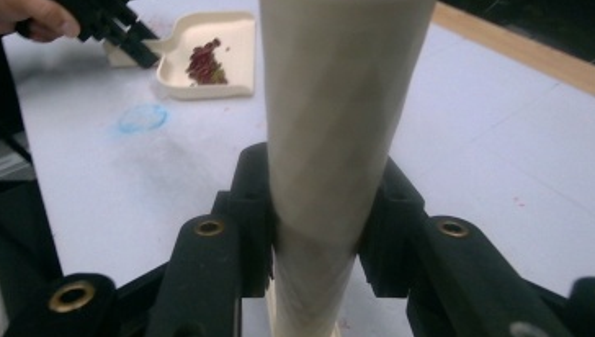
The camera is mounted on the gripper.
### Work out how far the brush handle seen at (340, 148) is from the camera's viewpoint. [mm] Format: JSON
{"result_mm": 64}

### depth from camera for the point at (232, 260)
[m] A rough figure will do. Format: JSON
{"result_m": 0.06}

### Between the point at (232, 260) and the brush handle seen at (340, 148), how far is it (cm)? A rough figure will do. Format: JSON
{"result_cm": 3}

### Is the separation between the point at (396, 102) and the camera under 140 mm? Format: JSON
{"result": true}

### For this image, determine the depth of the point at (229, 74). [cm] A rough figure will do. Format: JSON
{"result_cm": 40}

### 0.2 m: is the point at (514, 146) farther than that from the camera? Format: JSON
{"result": true}

